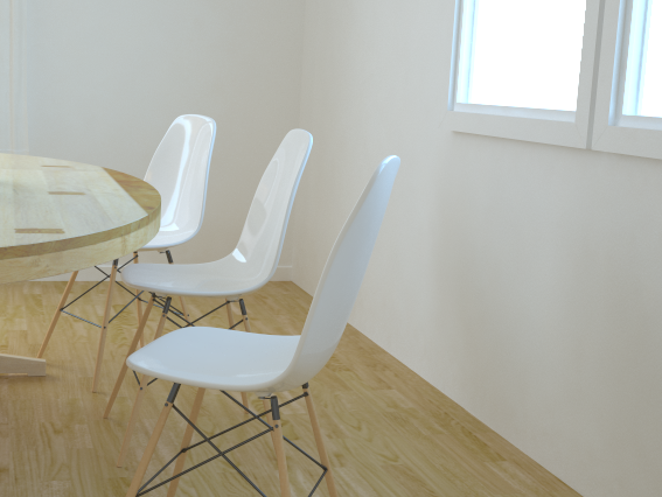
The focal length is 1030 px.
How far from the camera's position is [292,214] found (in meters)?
5.39

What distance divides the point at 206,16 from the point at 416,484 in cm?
305

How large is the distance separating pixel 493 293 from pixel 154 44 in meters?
2.52

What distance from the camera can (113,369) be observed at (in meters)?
3.61

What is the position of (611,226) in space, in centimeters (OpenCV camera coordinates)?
(70, -5, 263)

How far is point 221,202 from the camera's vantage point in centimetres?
526

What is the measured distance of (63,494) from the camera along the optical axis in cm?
252

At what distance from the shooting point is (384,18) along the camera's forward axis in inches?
163

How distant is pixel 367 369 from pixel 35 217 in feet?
6.37

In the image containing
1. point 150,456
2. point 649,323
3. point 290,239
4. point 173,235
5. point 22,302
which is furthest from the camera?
point 290,239

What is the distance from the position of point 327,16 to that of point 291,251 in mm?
1251

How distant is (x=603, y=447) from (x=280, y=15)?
10.4 ft

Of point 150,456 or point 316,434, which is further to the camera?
point 316,434

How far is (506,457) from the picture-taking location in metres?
3.00

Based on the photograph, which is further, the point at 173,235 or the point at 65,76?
the point at 65,76

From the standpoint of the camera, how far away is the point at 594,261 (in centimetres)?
270

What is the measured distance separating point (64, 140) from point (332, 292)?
11.2 ft

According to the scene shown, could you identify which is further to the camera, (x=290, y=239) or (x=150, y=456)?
(x=290, y=239)

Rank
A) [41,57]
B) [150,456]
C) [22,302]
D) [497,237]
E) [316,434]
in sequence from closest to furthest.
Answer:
[150,456] → [316,434] → [497,237] → [22,302] → [41,57]

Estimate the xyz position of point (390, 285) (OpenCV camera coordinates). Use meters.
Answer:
(0.23, 0.14, 4.07)

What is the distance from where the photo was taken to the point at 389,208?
409 cm

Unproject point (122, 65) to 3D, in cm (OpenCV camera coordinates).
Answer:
(-102, -89, 499)

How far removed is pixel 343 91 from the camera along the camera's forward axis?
15.2ft
